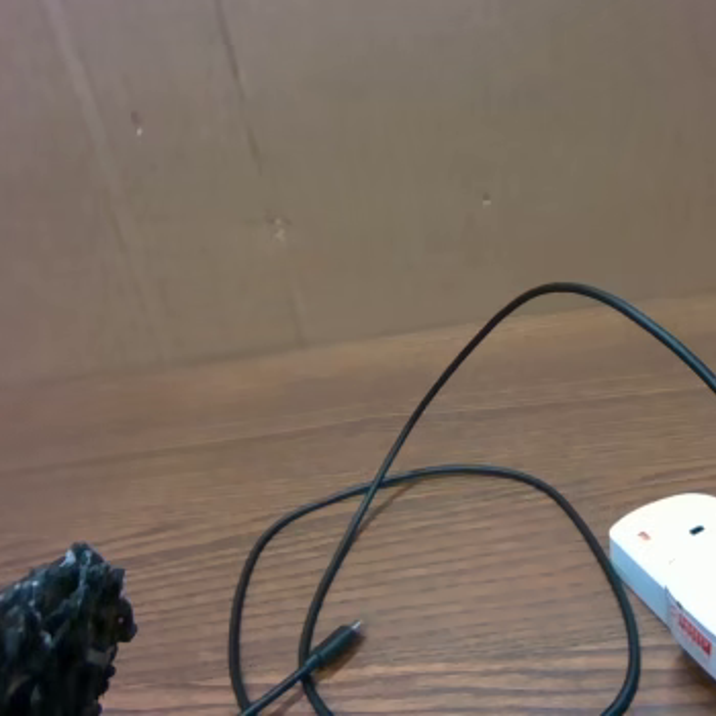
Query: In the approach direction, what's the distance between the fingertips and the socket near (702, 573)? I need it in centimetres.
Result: 12.4
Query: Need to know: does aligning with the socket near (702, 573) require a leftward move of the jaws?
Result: No.
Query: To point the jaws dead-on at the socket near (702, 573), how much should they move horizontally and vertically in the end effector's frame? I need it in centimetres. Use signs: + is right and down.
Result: 9.5, 11.4
